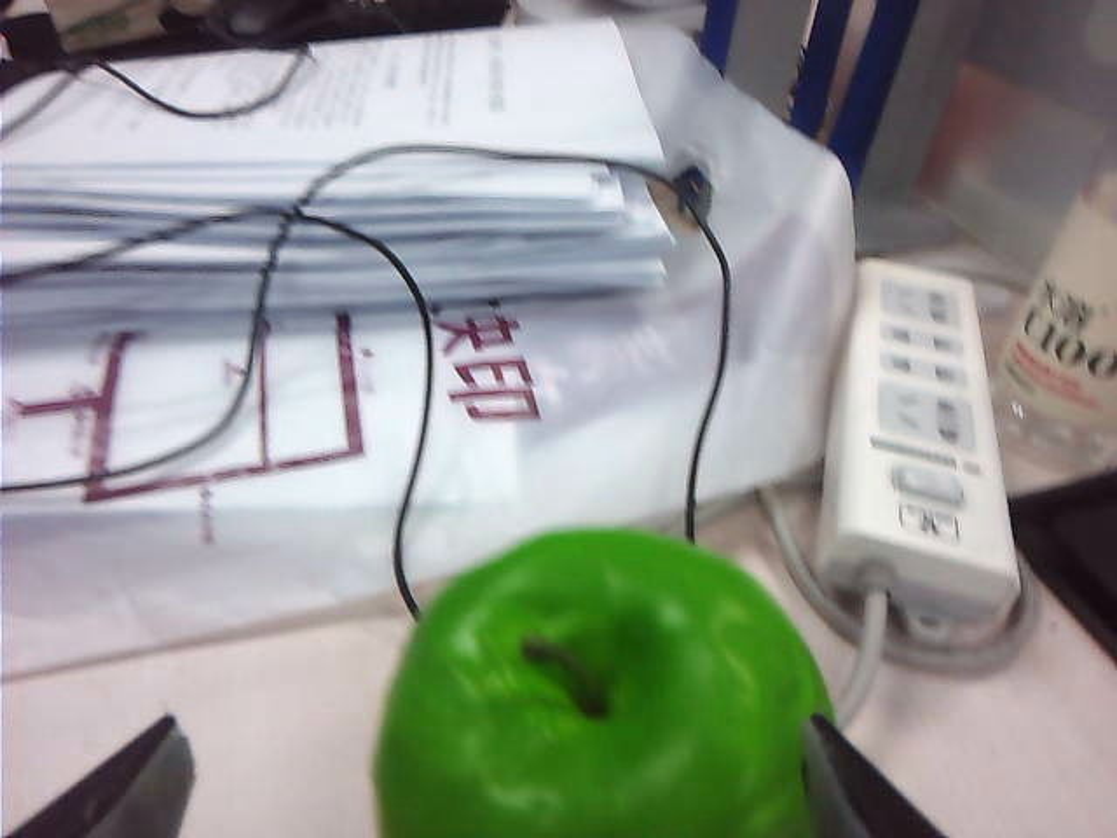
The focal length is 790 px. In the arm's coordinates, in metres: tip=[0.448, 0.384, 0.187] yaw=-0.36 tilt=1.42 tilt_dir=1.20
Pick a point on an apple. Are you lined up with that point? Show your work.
Apple: at (606, 681)
Spot straight below the gripper: (490, 815)
Offset right in the image ≈ 0.016 m
Offset up in the image ≈ 0.021 m
Image right, in the arm's axes = (cos(yaw), sin(yaw)) = (cos(-0.36), sin(-0.36)) = (0.936, -0.352)
Image up, in the arm's axes = (-sin(yaw), cos(yaw)) = (0.352, 0.936)
Move = offset right × image right + offset up × image up = 0.016 × (0.936, -0.352) + 0.021 × (0.352, 0.936) = (0.022, 0.014) m
New position = tip + move = (0.448, 0.384) + (0.022, 0.014) = (0.470, 0.398) m
Distance to move = √(0.022² + 0.014²) = 0.026 m
Lined up (within 0.02 m)? 0.026 ≥ 0.02, so no
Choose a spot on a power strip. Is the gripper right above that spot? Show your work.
Power strip: at (913, 522)
Spot straight below the gripper: (490, 815)
Offset right in the image ≈ 0.125 m
Offset up in the image ≈ 0.127 m
Image right, in the arm's axes = (cos(yaw), sin(yaw)) = (cos(-0.36), sin(-0.36)) = (0.936, -0.352)
Image up, in the arm's axes = (-sin(yaw), cos(yaw)) = (0.352, 0.936)
Move = offset right × image right + offset up × image up = 0.125 × (0.936, -0.352) + 0.127 × (0.352, 0.936) = (0.162, 0.075) m
New position = tip + move = (0.448, 0.384) + (0.162, 0.075) = (0.610, 0.459) m
Distance to move = √(0.162² + 0.075²) = 0.179 m
Lined up (within 0.02 m)? 0.179 ≥ 0.02, so no
